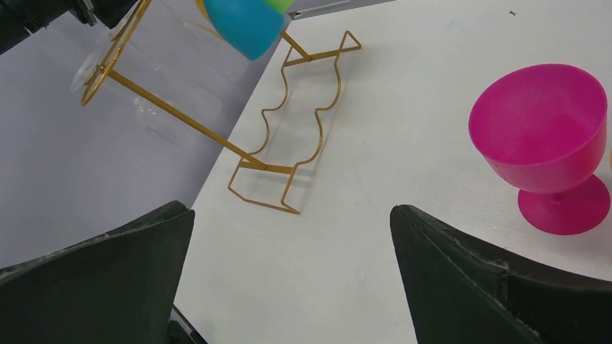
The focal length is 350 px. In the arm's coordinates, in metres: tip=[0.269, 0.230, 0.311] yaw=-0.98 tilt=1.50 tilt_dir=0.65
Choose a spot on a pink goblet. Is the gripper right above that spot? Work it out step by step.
Pink goblet: at (539, 112)
Where the gripper would land: (485, 323)
Gap right in the image: about 0.112 m
Gap up in the image: about 0.129 m
Image right, in the arm's axes = (cos(yaw), sin(yaw)) = (cos(-0.98), sin(-0.98)) = (0.557, -0.830)
Image up, in the arm's axes = (-sin(yaw), cos(yaw)) = (0.830, 0.557)
Move = gap right * image right + gap up * image up = 0.112 * (0.557, -0.830) + 0.129 * (0.830, 0.557) = (0.169, -0.021) m
New position = tip + move = (0.269, 0.230) + (0.169, -0.021) = (0.438, 0.209) m
Length of the move = sqrt(0.169^2 + (-0.021)^2) = 0.170 m
Lined up (within 0.02 m)? 0.170 >= 0.02, so no
